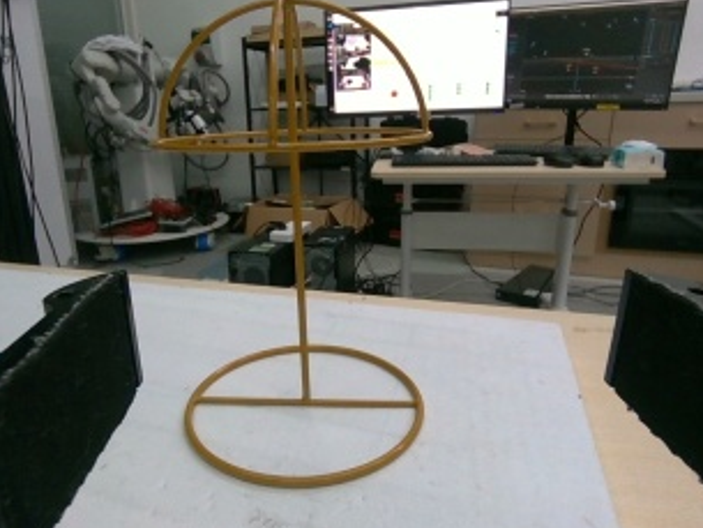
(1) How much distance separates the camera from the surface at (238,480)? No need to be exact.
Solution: 1 foot.
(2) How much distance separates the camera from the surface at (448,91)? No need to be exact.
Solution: 6 feet.
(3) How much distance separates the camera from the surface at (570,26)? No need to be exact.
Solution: 5 feet.
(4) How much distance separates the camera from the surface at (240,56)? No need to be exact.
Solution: 11 feet.
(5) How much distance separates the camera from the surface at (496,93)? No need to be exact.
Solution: 6 feet.
